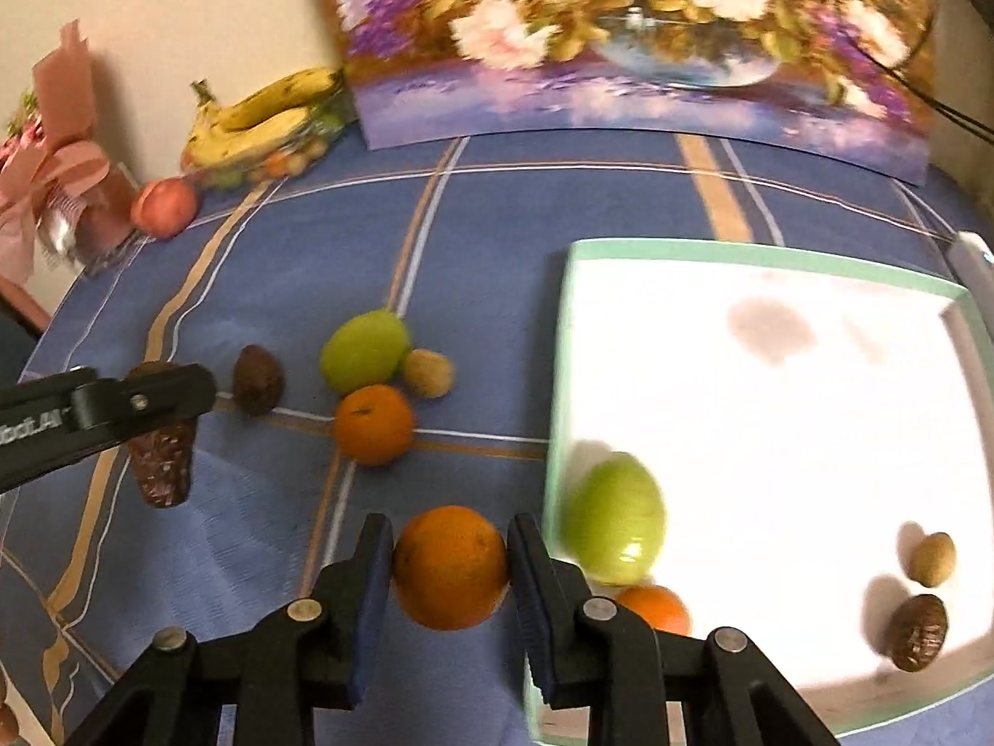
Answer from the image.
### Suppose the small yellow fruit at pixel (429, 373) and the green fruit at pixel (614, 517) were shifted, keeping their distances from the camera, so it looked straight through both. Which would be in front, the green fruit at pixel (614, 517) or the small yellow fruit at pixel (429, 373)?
the green fruit

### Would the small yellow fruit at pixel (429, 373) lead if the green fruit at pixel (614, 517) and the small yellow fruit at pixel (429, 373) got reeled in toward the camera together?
no

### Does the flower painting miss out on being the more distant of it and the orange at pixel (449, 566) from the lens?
no

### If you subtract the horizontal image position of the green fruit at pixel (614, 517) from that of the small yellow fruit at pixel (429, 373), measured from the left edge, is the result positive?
no

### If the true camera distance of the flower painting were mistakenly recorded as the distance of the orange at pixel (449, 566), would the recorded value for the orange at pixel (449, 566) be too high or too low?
too high

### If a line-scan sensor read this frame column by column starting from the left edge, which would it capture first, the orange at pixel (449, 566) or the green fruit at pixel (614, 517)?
the orange

